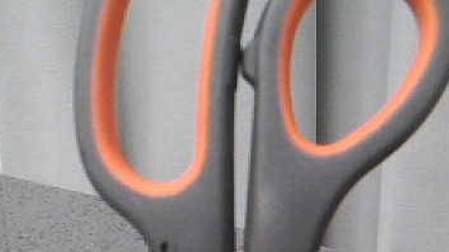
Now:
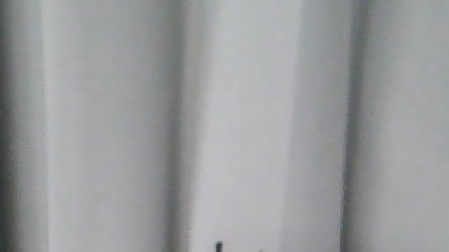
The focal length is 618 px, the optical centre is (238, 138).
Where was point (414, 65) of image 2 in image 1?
out of view
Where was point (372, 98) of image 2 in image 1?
out of view
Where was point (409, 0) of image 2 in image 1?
out of view
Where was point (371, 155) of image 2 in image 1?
out of view
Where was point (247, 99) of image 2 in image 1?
out of view
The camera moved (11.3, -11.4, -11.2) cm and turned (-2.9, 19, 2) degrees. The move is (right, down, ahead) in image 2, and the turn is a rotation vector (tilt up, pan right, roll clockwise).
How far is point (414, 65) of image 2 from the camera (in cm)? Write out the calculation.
Match in image 1: out of view, so can't triangulate
Depth ~ 44.6 cm
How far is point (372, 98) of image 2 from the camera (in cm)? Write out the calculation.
Match in image 1: out of view, so can't triangulate
Depth ~ 46.1 cm
